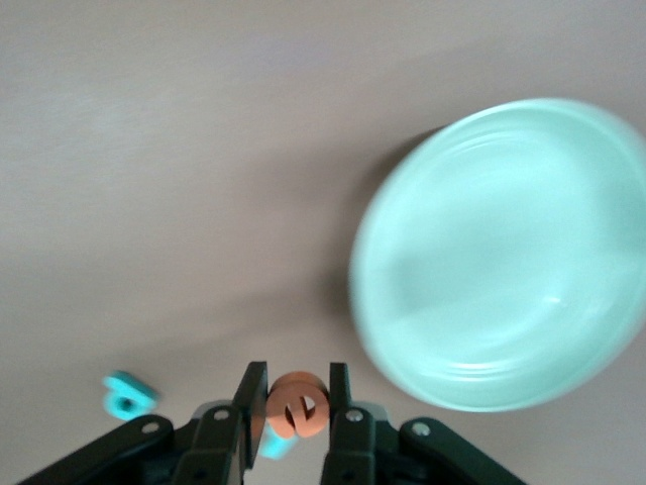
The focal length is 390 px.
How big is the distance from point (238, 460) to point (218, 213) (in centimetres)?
15.2

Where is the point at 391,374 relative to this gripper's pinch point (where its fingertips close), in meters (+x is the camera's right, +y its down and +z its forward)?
(0.053, 0.024, 0.086)

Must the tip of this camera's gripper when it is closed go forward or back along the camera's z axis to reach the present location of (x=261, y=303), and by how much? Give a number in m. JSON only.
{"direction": "forward", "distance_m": 0.087}

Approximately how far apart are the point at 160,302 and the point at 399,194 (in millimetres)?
160

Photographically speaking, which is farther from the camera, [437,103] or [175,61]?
[437,103]

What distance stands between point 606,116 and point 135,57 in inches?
11.06

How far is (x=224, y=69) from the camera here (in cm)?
21.2

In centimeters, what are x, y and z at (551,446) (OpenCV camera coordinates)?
(18.3, 16.3, 31.2)

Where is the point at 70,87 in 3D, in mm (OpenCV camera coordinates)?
(-136, -83, 206)

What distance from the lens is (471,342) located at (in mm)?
270

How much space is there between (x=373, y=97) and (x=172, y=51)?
4.45 inches

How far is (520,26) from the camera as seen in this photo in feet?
0.735

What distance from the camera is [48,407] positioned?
253 mm

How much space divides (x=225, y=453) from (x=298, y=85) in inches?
7.38

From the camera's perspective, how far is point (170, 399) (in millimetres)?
262

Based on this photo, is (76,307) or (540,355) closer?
(76,307)

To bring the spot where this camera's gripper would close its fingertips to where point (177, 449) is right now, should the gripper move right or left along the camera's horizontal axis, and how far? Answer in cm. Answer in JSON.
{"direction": "left", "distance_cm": 3.1}

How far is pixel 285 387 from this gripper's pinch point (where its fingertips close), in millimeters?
22

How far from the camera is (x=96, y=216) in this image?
0.738ft

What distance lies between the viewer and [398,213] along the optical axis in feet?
0.771

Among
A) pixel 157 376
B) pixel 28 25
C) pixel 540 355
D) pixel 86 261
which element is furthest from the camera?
pixel 540 355

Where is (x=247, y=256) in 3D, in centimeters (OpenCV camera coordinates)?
(-4.8, 0.7, 24.1)

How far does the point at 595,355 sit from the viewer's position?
26.6 centimetres

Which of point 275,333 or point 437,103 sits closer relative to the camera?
point 437,103

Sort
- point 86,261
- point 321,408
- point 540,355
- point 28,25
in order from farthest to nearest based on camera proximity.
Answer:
1. point 540,355
2. point 86,261
3. point 28,25
4. point 321,408

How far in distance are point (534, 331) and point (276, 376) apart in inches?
7.24

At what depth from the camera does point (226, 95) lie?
216 mm
